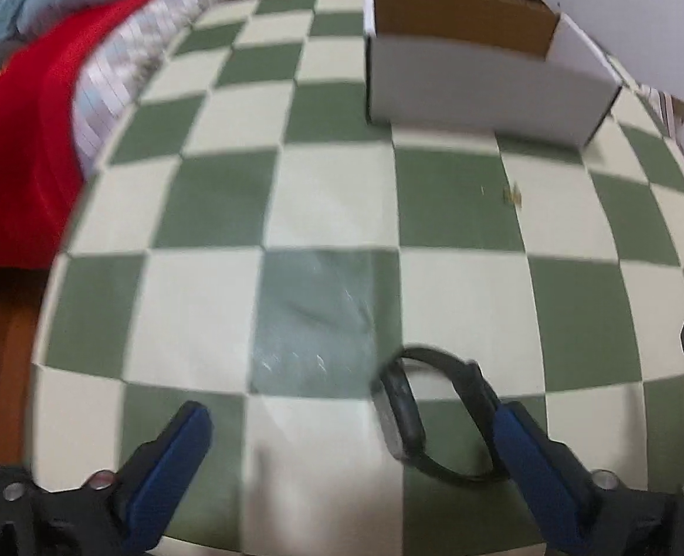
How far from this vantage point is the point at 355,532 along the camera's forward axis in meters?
0.13

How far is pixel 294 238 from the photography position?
19.8 cm

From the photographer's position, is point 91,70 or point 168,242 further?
point 91,70

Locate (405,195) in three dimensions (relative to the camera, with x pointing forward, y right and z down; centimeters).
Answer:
(20.9, 3.8, -5.0)

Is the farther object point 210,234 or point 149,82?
point 149,82

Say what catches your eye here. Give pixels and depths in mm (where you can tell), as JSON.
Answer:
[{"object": "black wristwatch", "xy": [428, 419]}, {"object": "white open box", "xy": [484, 78], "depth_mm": 191}, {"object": "green-and-cream checked table", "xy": [336, 196], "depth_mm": 210}]

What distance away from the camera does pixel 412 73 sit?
0.644 feet

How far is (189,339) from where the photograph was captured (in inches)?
6.92

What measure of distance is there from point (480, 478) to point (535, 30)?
356mm

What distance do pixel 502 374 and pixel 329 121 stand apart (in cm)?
19.7

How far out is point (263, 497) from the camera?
142 mm

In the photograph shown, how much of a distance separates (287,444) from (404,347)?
2.78 inches

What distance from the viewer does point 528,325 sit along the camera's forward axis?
172 mm

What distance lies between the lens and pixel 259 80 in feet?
0.88

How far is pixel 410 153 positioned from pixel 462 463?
0.18 m

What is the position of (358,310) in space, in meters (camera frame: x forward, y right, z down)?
(0.180, 0.008, 0.016)

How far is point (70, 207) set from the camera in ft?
1.15

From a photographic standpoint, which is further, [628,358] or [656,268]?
[656,268]
